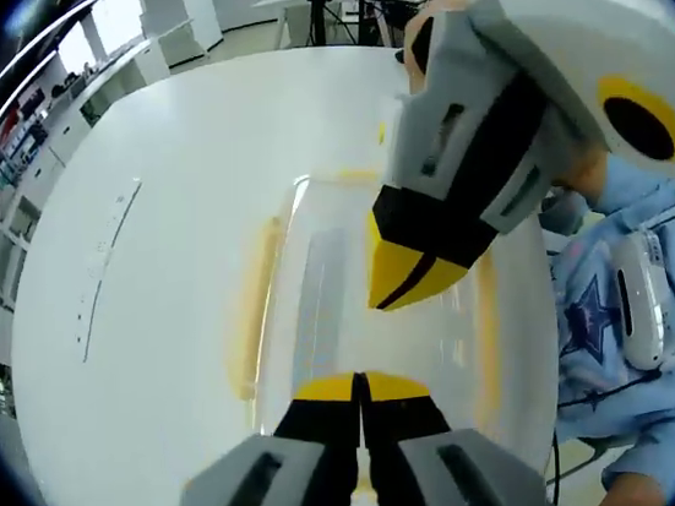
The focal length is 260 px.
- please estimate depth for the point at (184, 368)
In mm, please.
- Around 201 millimetres.
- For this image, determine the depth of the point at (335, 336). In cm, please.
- It's 20.7 centimetres away.
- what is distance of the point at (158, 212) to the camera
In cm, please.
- 28.6 centimetres from the camera.
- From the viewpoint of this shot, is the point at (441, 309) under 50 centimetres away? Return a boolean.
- true
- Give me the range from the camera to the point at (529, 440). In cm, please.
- Approximately 14.2 centimetres.
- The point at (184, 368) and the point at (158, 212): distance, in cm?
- About 20.6 centimetres.
